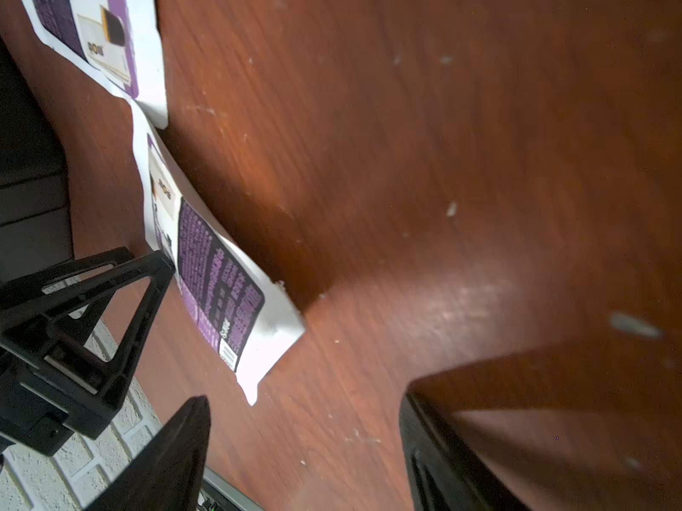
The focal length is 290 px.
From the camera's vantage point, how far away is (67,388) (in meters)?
0.123

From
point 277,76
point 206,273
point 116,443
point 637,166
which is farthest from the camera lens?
point 116,443

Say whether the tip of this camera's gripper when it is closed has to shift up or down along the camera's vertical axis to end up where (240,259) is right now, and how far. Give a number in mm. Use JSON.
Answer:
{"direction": "up", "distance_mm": 48}

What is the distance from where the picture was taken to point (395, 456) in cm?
11.1

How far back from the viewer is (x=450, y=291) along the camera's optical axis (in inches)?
2.91

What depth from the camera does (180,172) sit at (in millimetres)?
119

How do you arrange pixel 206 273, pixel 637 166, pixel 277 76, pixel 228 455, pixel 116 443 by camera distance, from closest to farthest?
pixel 637 166, pixel 277 76, pixel 206 273, pixel 228 455, pixel 116 443

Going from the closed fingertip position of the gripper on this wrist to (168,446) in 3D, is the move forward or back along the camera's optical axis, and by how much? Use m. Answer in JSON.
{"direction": "back", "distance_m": 0.025}

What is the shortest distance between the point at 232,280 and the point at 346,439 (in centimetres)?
8.1

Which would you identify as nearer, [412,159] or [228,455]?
[412,159]

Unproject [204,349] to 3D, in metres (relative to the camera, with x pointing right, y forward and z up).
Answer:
(-0.096, 0.192, -0.062)

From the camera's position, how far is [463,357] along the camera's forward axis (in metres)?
0.079

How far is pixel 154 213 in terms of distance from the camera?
0.452 ft

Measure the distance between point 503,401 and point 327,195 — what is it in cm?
6.7

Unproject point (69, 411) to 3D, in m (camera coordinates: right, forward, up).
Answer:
(-0.132, 0.125, -0.071)

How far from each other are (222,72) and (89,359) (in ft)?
0.488

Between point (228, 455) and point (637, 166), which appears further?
point (228, 455)

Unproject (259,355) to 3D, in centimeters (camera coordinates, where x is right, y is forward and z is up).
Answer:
(-3.6, 12.4, -4.1)

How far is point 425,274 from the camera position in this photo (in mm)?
76

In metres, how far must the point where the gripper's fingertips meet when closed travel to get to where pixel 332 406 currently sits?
0.031

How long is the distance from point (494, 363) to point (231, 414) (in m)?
0.198

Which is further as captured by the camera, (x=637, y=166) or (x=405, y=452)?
(x=405, y=452)

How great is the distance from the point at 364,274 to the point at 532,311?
4.0 centimetres

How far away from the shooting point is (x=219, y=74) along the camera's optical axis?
0.288 feet

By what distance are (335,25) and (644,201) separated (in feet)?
0.211

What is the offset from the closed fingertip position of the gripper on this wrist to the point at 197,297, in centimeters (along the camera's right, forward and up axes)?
(-6.0, 3.9, 3.0)

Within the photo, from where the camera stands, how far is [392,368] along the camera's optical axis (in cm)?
9.5
